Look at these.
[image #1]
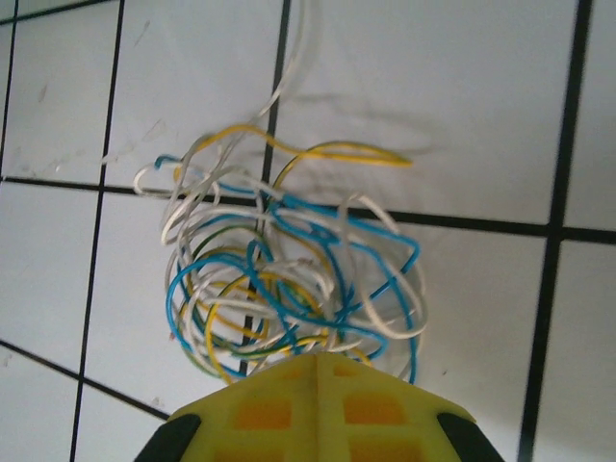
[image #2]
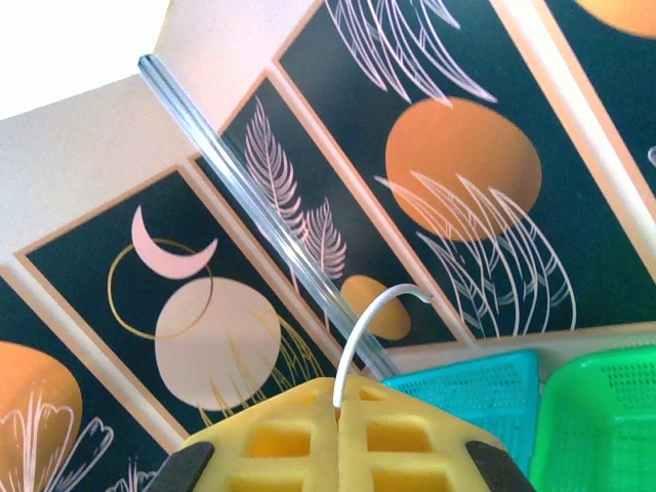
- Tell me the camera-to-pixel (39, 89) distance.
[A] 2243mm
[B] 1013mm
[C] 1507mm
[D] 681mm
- [D]
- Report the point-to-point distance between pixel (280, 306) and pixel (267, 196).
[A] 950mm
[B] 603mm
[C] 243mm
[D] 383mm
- [C]
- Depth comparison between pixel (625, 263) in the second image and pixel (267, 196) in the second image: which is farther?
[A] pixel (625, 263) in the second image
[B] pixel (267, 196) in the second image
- [B]
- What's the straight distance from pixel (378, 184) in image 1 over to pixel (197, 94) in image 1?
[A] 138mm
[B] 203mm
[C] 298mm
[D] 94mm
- [D]
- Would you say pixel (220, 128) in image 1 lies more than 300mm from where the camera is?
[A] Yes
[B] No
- [B]
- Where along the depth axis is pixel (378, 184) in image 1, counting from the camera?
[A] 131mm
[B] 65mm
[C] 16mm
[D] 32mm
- [A]
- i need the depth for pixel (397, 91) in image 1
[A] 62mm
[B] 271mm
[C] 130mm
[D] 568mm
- [C]
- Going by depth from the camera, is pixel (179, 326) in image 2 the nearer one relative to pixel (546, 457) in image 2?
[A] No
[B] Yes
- [A]
